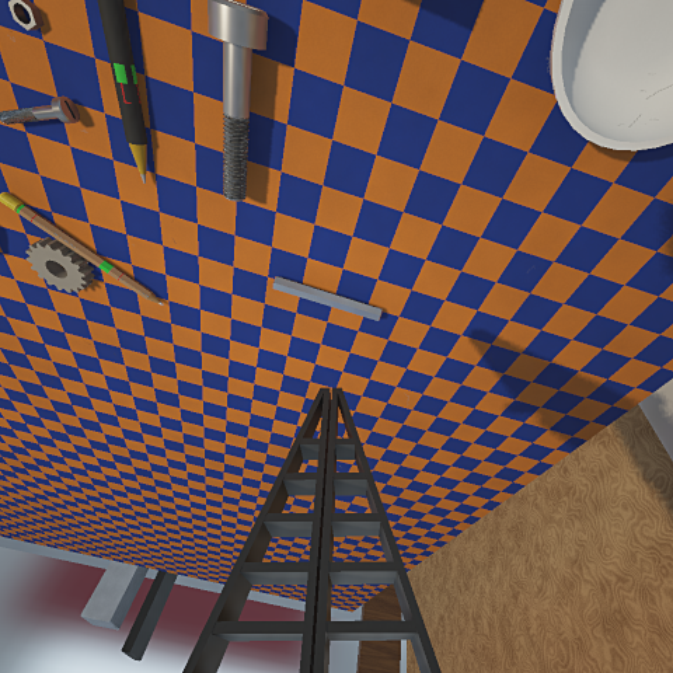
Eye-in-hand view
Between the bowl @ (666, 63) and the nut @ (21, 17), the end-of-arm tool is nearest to the bowl.
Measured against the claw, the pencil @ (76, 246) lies left.
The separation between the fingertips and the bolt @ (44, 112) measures 20 cm.
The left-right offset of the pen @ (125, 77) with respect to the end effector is 10 cm left.
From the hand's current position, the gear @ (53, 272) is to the left.
